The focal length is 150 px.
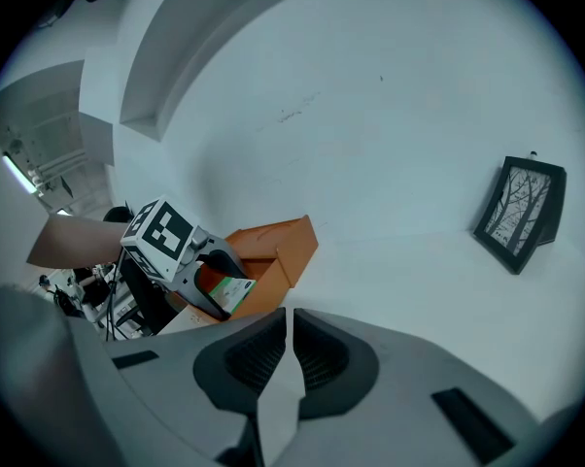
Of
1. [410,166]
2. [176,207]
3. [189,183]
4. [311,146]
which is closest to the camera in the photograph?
[176,207]

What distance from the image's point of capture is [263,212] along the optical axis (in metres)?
0.40

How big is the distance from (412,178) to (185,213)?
14.49 inches

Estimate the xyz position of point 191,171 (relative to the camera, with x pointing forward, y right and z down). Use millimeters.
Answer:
(461, -374, -235)

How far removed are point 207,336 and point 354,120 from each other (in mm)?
330

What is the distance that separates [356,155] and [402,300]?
247 millimetres

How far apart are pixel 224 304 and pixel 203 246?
4.33 inches

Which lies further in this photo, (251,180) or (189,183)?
(189,183)

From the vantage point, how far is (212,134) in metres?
0.35

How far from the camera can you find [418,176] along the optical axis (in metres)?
0.21

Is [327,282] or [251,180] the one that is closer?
[327,282]

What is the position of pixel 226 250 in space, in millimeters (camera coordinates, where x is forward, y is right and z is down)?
(256, -121, 32)

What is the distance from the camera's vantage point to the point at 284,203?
35.6 cm

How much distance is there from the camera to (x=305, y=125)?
0.25 m

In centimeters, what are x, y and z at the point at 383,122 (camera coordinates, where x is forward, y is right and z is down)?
(19.5, 15.6, -18.9)

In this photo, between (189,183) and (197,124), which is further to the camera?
(189,183)

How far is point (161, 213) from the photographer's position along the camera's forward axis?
14.1 cm

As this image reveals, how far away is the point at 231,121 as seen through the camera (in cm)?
30.9

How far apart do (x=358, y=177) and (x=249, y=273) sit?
28.4 cm

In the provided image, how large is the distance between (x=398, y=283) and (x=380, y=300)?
0.04m

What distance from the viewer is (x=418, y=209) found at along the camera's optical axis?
23.1 centimetres

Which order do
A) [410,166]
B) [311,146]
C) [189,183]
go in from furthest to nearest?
1. [189,183]
2. [311,146]
3. [410,166]

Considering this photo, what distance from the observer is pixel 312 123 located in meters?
0.25
